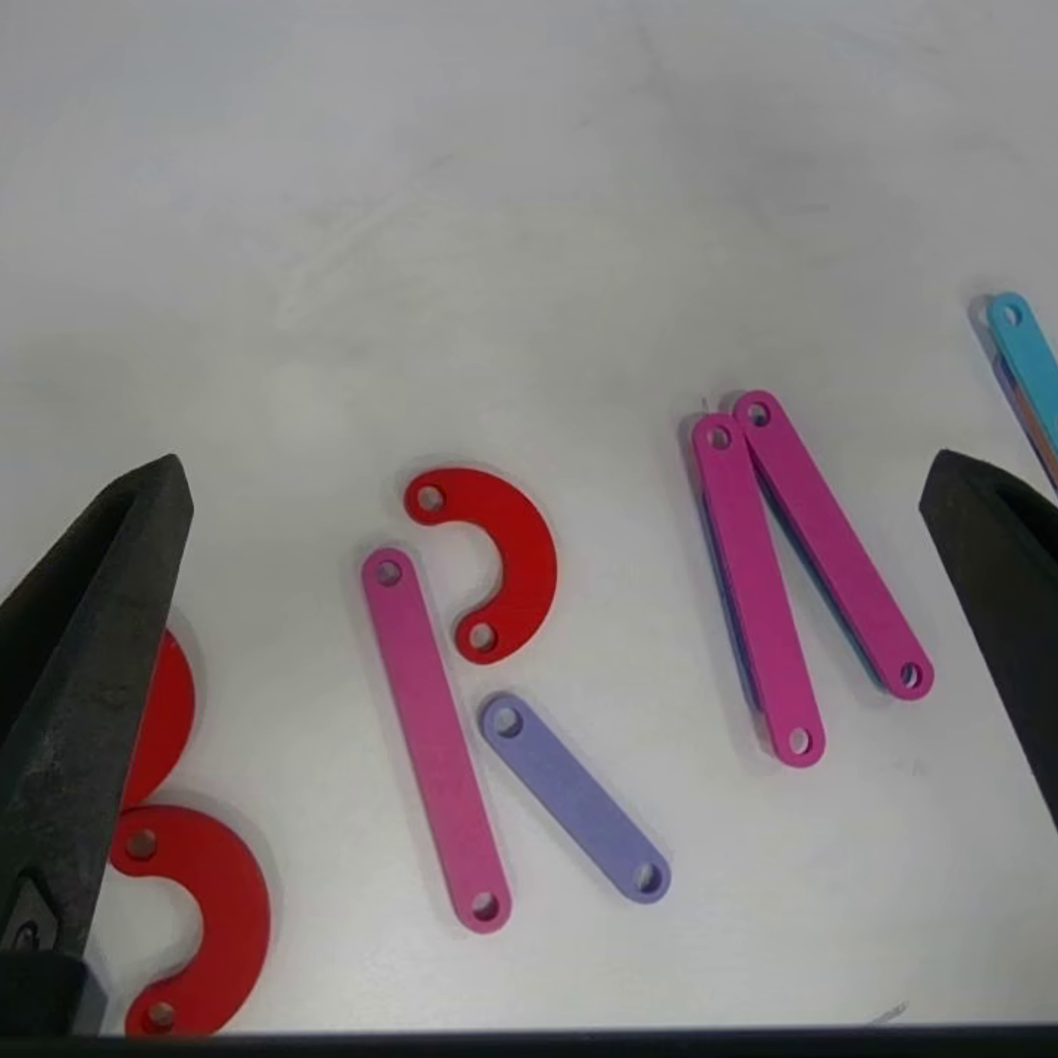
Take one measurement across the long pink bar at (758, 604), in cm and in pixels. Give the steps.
Actual size ≈ 13.0 cm
Edge pixels: (708, 414), (801, 766)
Size in the image = √((801 - 708)² + (766 - 414)²) = 364 px
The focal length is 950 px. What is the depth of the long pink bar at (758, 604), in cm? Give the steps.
Distance = focal length × actual size / size in the image = 950 × 13.0 / 364 = 33.9 cm
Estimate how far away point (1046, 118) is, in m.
0.428
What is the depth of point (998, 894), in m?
0.354
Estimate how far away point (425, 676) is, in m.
0.312
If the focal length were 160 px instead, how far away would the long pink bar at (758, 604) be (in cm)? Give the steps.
Distance = focal length × actual size / size in the image = 160 × 13.0 / 364 = 5.7 cm
